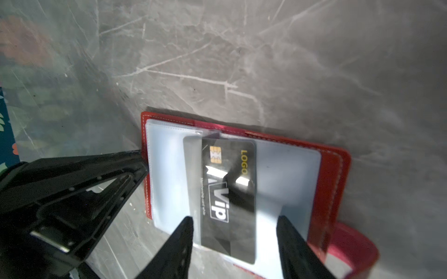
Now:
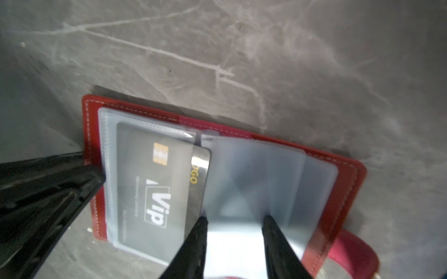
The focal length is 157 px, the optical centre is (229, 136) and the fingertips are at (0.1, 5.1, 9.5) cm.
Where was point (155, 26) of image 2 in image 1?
[185, 60]
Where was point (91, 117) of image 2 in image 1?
[144, 126]
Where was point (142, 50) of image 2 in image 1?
[178, 77]
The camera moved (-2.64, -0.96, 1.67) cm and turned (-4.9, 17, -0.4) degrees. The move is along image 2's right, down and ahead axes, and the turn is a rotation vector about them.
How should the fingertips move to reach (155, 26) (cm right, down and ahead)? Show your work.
Match in image 1: (185, 60)
Lens distortion: small
Without the rotation = (185, 60) rotated by (4.9, -17, 0.4) degrees = (125, 29)
Parallax in x = 125 − 155 = -30 px
Pixels from centre = 125 − 229 = -104 px
Depth = (focal length × move right − pixels from centre × move ahead) ÷ parallax = (157 × (-2.64) − (-104) × 1.67) ÷ (-30) = (-414.48 − (-173.68)) ÷ (-30) = -240.8 ÷ (-30) = 8.0 cm
Right of the camera ≈ -3.8 cm
Down from the camera ≈ -5.2 cm
From the fingertips = (right, down, depth) − fingertips = (-3.8, -5.2, 8.0) − (0.1, 5.1, 9.5) = (-3.9, -10.3, -1.5) cm
Would closing now pinch that exact spot? no
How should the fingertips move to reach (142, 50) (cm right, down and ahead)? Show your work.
Match in image 1: (178, 77)
Lens distortion: small
Without the rotation = (178, 77) rotated by (4.9, -17, 0.4) degrees = (116, 49)
Parallax in x = 116 − 142 = -26 px
Pixels from centre = 116 − 229 = -113 px
Depth = (focal length × move right − pixels from centre × move ahead) ÷ parallax = (157 × (-2.64) − (-113) × 1.67) ÷ (-26) = (-414.48 − (-188.71)) ÷ (-26) = -225.77 ÷ (-26) = 8.7 cm
Right of the camera ≈ -4.9 cm
Down from the camera ≈ -4.4 cm
From the fingertips = (right, down, depth) − fingertips = (-4.9, -4.4, 8.7) − (0.1, 5.1, 9.5) = (-5.0, -9.5, -0.8) cm
Would closing now pinch that exact spot? no
